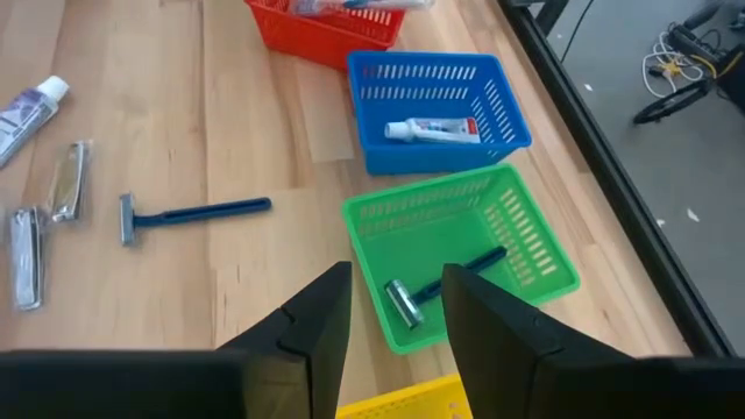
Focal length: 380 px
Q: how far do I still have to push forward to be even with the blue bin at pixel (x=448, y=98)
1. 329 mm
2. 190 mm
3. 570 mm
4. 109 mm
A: 1. 329 mm
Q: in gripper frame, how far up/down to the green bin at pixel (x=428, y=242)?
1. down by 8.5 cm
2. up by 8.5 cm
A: 1. down by 8.5 cm
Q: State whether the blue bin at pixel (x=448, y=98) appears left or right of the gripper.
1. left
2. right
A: 2. right
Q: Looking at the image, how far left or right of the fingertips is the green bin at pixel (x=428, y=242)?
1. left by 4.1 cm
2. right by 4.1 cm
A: 2. right by 4.1 cm
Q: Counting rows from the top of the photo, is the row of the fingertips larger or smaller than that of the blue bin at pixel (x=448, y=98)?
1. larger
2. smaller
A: 1. larger
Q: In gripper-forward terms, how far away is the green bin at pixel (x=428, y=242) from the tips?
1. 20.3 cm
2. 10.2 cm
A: 1. 20.3 cm
